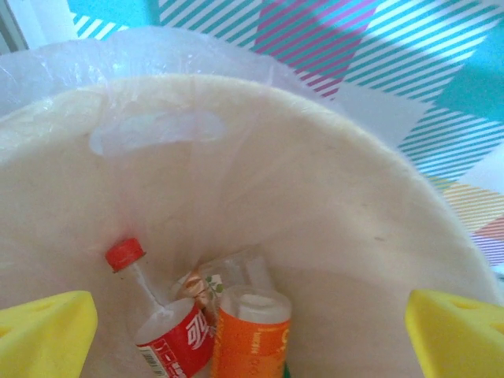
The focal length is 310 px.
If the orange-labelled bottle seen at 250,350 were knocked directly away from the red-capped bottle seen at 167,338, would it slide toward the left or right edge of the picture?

Right.

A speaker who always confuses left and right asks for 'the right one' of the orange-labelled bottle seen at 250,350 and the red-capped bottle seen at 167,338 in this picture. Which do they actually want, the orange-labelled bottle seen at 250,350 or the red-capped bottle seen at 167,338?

The red-capped bottle.

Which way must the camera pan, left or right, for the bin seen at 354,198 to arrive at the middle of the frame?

Right.

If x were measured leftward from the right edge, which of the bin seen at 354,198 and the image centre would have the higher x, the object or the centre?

The centre.

